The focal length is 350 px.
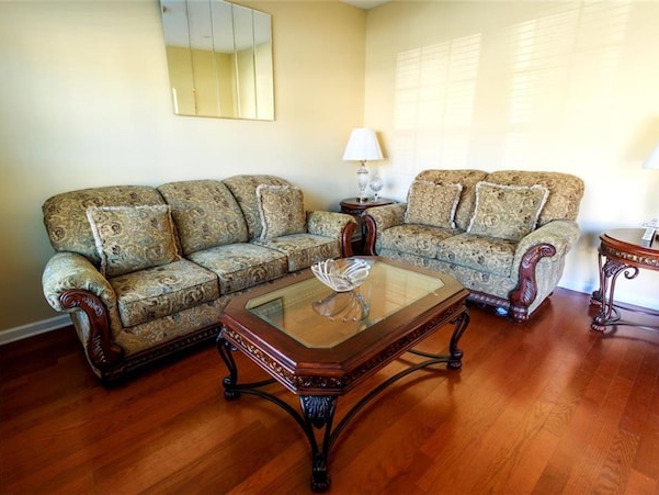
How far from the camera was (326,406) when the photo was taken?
121 cm

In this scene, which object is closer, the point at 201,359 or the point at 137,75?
the point at 201,359

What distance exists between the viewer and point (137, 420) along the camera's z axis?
160 cm

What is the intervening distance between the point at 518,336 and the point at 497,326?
15 centimetres

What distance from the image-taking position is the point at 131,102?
2.46 meters

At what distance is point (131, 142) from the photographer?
251 centimetres

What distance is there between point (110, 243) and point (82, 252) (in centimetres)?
18

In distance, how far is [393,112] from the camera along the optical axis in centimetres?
390

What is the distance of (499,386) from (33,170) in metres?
2.99

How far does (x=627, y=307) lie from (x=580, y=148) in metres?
1.27

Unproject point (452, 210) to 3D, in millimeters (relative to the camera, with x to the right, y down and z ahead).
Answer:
(1090, -331, 3106)

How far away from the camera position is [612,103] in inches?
102

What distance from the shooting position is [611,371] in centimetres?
190

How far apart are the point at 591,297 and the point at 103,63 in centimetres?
394

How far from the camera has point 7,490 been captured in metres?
1.27

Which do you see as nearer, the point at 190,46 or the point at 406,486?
the point at 406,486

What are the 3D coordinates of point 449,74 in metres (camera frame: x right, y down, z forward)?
(1.15, -1.67, 3.38)

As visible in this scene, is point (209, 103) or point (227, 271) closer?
point (227, 271)

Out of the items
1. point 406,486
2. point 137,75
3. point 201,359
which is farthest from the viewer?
point 137,75

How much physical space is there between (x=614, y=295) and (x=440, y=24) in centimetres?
285

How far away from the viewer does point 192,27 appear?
102 inches

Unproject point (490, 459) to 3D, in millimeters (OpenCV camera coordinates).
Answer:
(638, 838, 1384)

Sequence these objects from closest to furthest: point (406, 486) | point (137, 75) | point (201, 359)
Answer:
point (406, 486) < point (201, 359) < point (137, 75)
